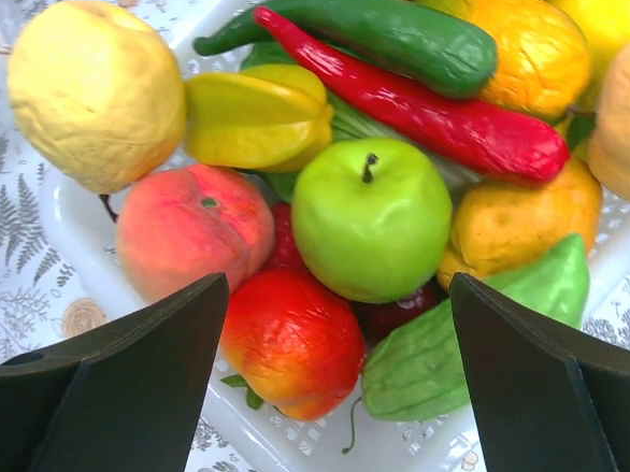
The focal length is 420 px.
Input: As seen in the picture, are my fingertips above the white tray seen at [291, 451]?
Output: yes
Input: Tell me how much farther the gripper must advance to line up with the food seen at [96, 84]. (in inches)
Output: 3 inches
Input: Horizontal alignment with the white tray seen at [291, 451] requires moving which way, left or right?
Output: left
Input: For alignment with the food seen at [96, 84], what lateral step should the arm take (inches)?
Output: left: 4 inches
